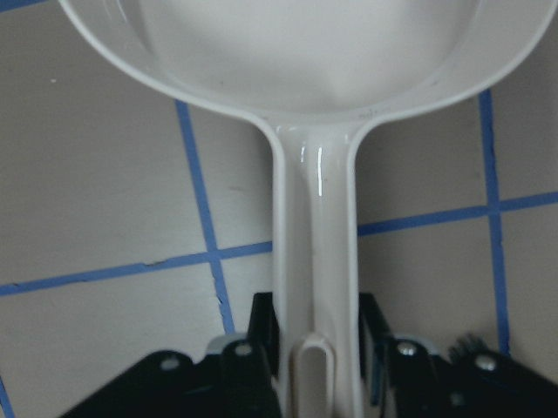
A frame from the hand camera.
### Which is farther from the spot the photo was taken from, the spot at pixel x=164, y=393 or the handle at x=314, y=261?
The farther one is the handle at x=314, y=261.

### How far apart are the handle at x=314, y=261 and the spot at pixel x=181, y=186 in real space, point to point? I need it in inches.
Roughly 8.4 in.

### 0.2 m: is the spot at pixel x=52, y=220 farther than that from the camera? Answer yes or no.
Yes

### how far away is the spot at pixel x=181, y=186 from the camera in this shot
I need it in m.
Estimated at 0.342 m.

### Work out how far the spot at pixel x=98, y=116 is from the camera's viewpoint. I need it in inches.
Depth: 13.2 in.

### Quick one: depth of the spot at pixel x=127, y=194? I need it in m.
The depth is 0.345 m.

